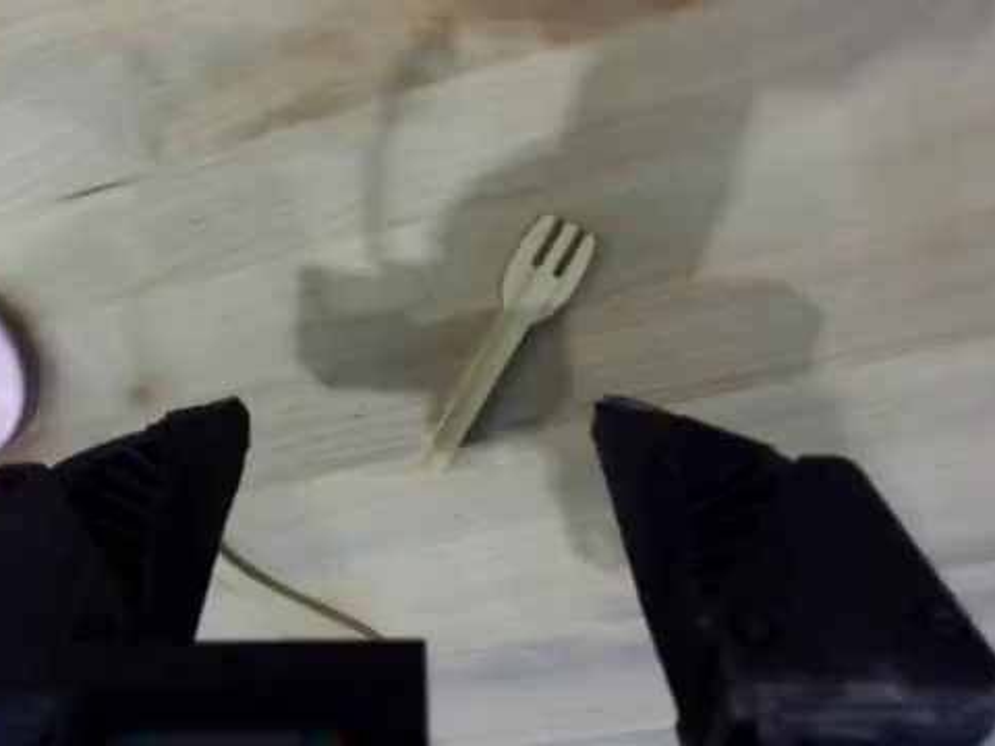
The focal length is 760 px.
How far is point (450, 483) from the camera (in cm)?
31.1
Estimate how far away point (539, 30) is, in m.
0.26
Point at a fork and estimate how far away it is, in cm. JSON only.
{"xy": [554, 255], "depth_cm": 27.9}
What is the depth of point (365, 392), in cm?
30.6
